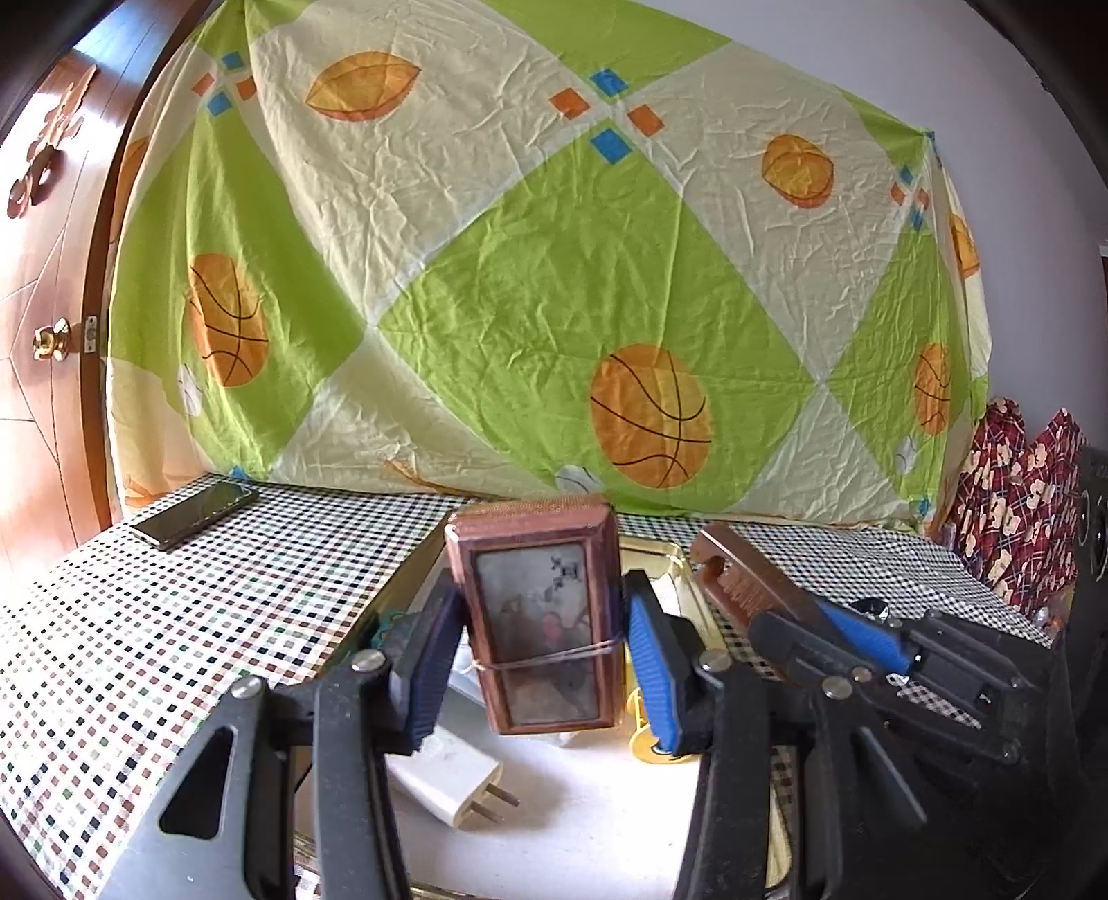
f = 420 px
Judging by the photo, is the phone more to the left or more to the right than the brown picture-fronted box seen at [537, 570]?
left

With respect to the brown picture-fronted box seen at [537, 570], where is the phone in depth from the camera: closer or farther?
farther

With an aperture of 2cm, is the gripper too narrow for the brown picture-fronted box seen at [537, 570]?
Yes.

